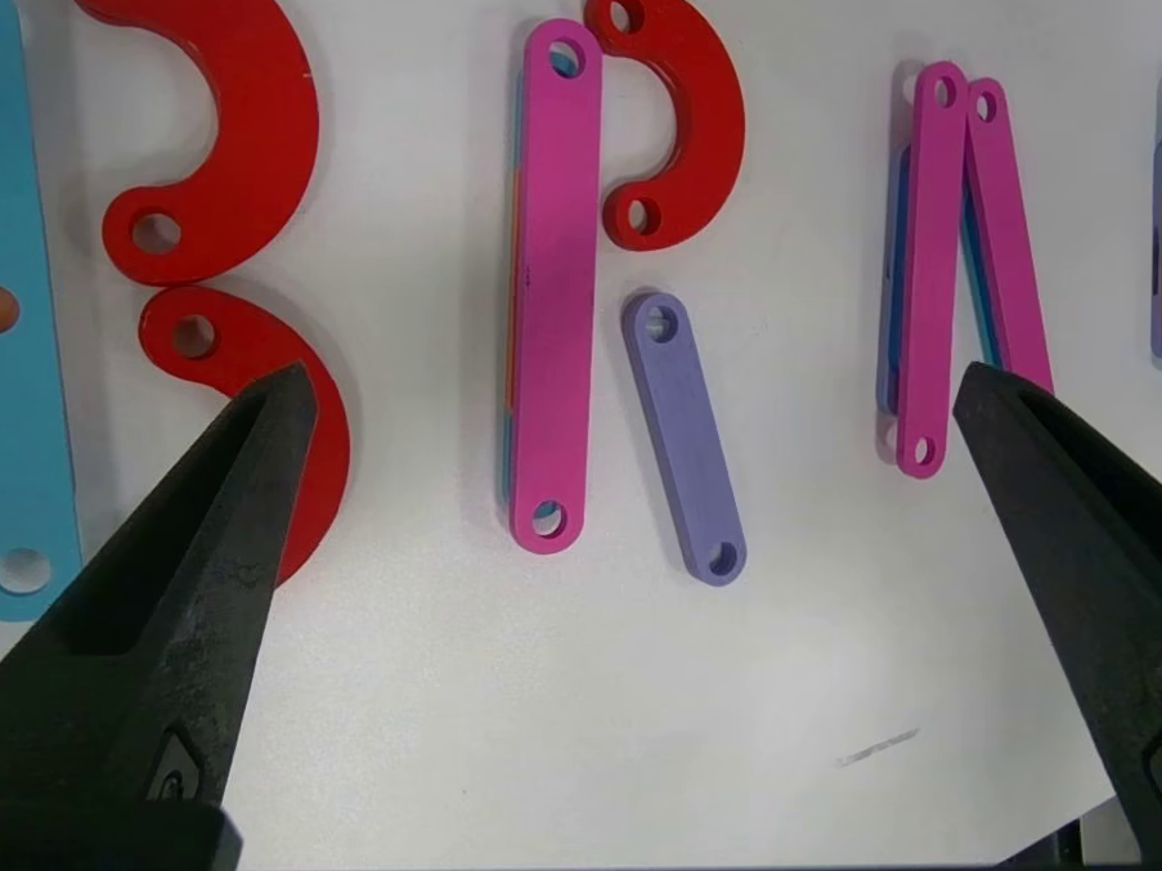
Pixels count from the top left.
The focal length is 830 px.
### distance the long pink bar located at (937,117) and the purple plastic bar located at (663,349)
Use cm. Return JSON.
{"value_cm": 12.0}

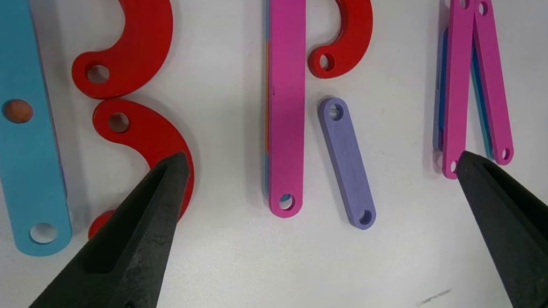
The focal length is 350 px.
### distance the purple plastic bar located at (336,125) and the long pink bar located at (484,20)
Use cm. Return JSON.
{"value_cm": 14.2}

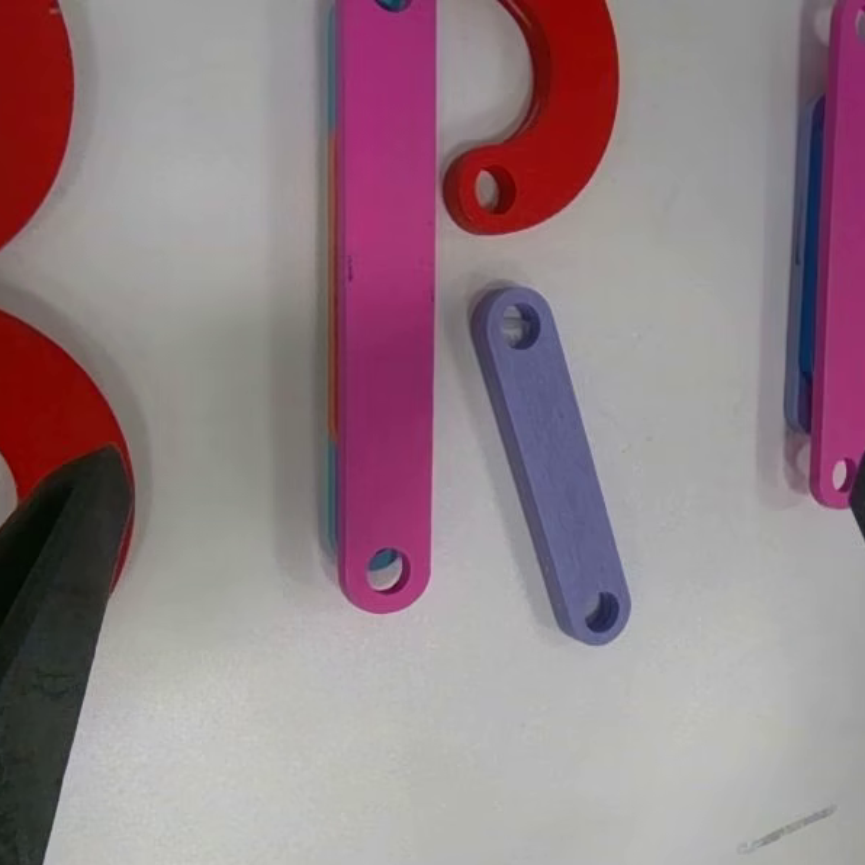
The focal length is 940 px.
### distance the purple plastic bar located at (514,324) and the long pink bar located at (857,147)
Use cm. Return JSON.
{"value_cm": 10.6}

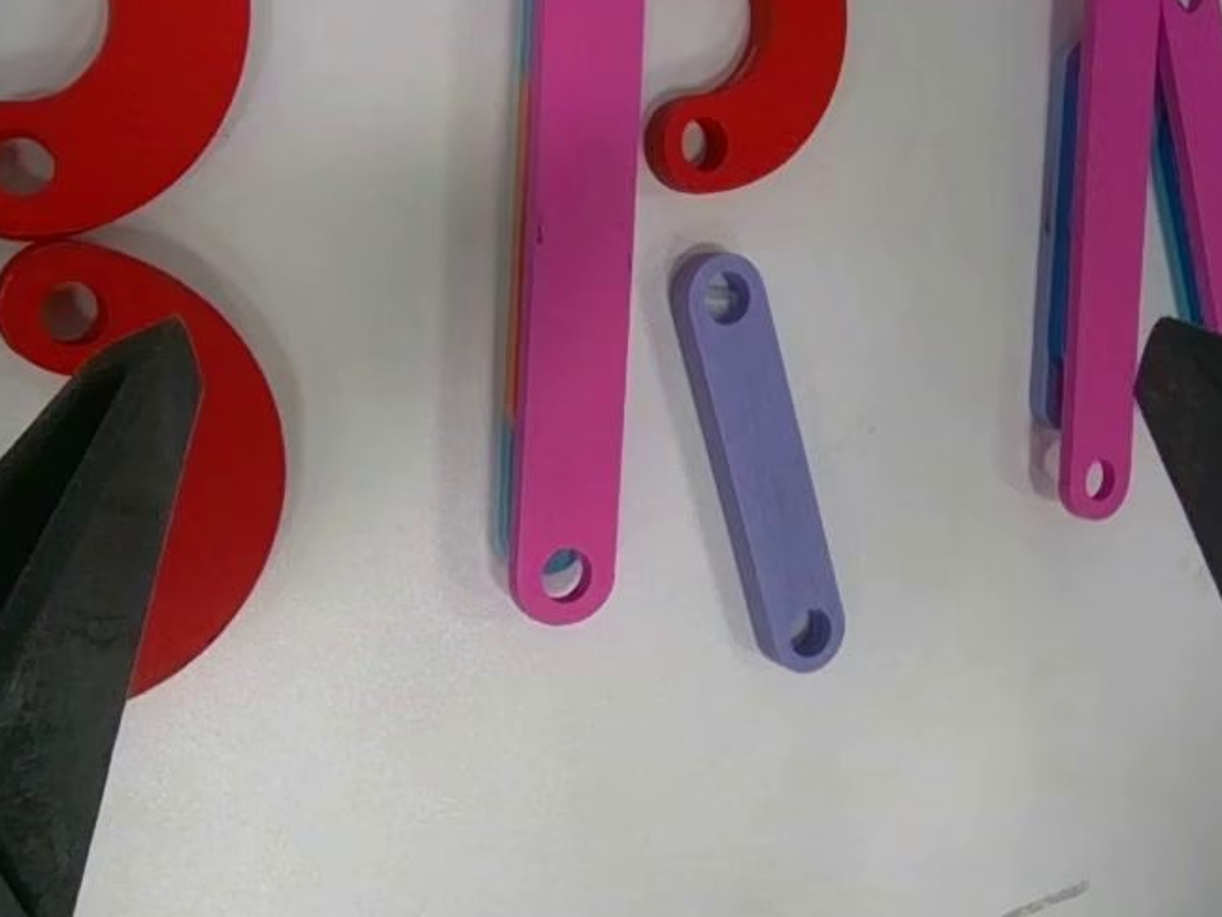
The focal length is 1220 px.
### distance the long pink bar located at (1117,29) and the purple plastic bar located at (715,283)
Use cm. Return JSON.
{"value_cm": 11.2}

